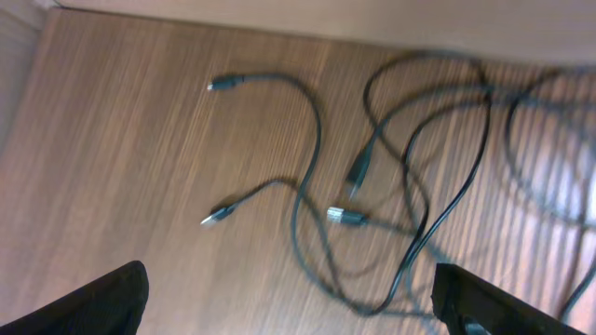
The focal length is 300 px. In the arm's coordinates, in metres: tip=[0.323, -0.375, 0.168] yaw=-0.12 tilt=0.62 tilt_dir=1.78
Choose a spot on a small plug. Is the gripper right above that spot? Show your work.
Small plug: pixel (224, 82)
Spot straight below the gripper: (341, 237)
Error right in the image ≈ -0.116 m
Error up in the image ≈ 0.154 m
Image right, in the arm's axes = (cos(yaw), sin(yaw)) = (cos(-0.12), sin(-0.12)) = (0.993, -0.120)
Image up, in the arm's axes = (-sin(yaw), cos(yaw)) = (0.120, 0.993)
Move = error right · image right + error up · image up = -0.116 · (0.993, -0.120) + 0.154 · (0.120, 0.993) = (-0.097, 0.167) m
Goal = tip + move = (0.323, -0.375) + (-0.097, 0.167) = (0.226, -0.208) m
Length of the move = √((-0.097)² + 0.167²) = 0.193 m
Lined up (within 0.02 m)? 0.193 ≥ 0.02, so no
